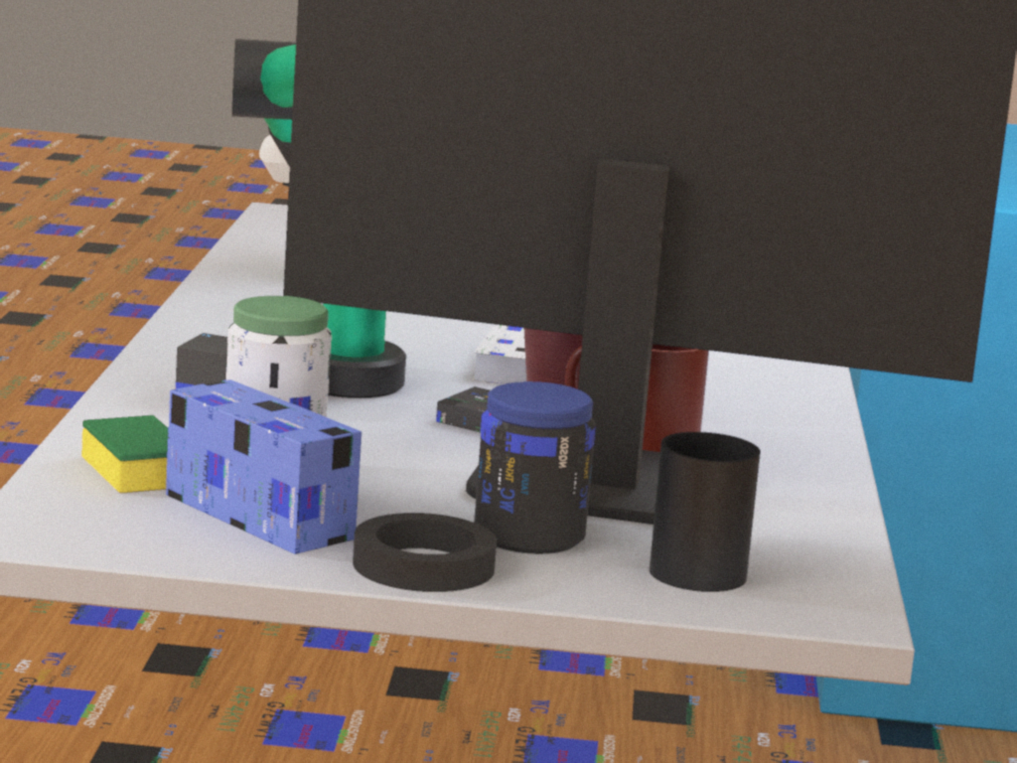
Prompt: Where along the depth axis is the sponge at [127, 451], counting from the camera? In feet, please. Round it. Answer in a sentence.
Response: The camera sees the sponge at [127, 451] at a depth of 6 feet.

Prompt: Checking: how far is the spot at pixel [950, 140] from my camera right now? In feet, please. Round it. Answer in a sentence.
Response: The depth at the spot at pixel [950, 140] is 6 feet.

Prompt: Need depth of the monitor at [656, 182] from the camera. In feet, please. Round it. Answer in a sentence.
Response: Along the camera's viewing axis, the monitor at [656, 182] is 6 feet out.

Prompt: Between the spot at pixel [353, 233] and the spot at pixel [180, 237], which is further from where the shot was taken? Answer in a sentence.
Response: Of the spot at pixel [180, 237] and the spot at pixel [353, 233], the camera is farther from the spot at pixel [180, 237].

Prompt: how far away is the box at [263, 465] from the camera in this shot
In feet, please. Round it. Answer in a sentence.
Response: The distance from the camera to the box at [263, 465] comes out to 6 feet.

